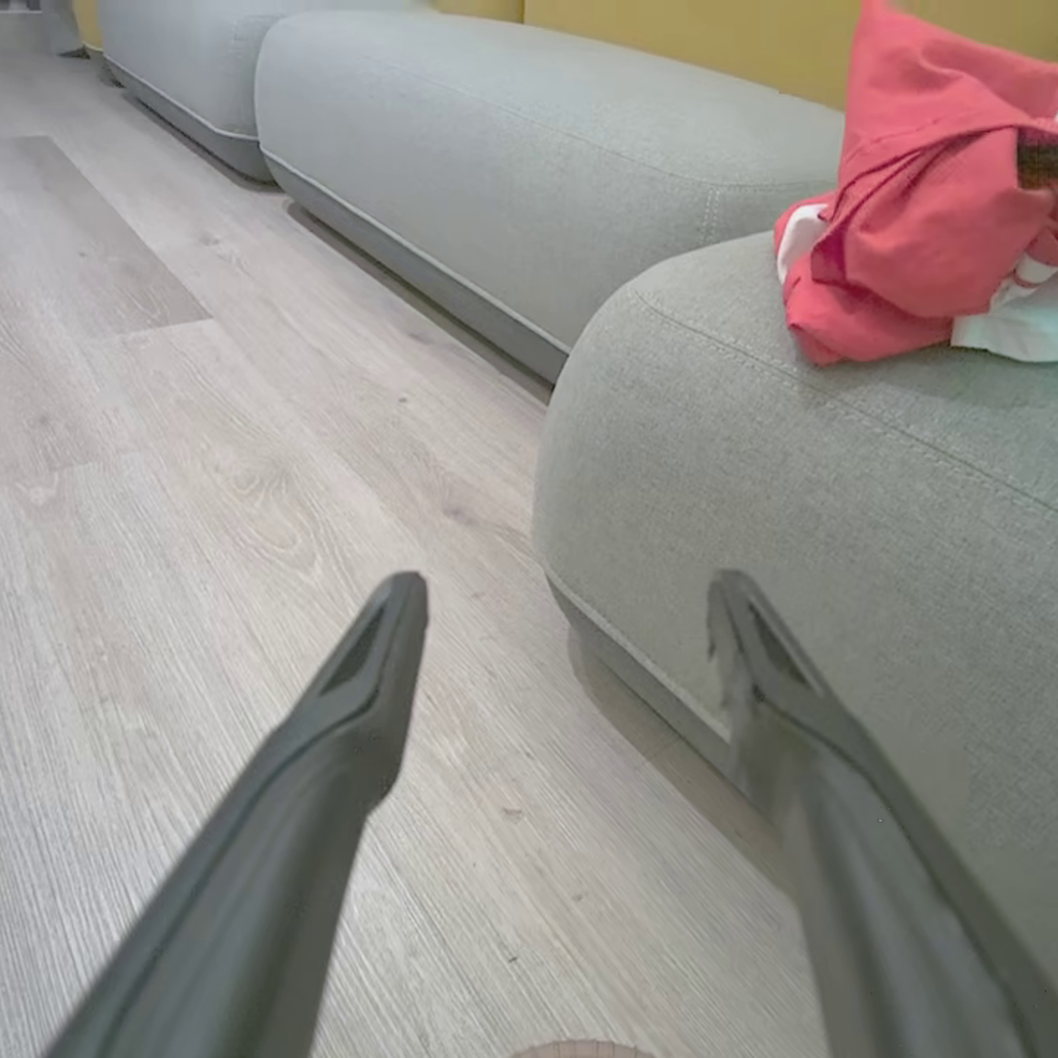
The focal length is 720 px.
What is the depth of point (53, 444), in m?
0.797
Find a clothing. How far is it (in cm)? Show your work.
Pixel: (939, 254)
Endpoints: (996, 351), (1018, 55)
Size in the image = √((1018 − 996)² + (351 − 55)²) = 297 px
Actual size ≈ 13.8 cm
Depth = focal length × actual size ÷ size in the image = 720 × 13.8 ÷ 297 = 33.5 cm
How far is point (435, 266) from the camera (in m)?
1.055
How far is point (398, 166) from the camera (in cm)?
106.5
